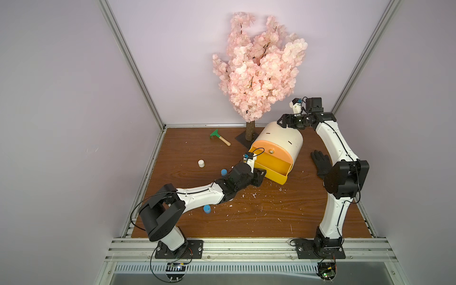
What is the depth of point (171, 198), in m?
0.485
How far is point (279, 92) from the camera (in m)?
0.690
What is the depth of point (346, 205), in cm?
57.6
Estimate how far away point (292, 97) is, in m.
0.834
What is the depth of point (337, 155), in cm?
54.9
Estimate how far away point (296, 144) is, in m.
0.843
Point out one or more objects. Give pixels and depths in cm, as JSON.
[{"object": "pink cherry blossom tree", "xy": [251, 84], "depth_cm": 68.4}, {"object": "green toy hammer", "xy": [216, 132], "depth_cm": 115.0}]
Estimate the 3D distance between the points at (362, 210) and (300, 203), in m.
0.334
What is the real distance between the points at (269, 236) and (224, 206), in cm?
24.9
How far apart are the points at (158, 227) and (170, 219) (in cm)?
3.7
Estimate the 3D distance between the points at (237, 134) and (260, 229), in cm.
59.4
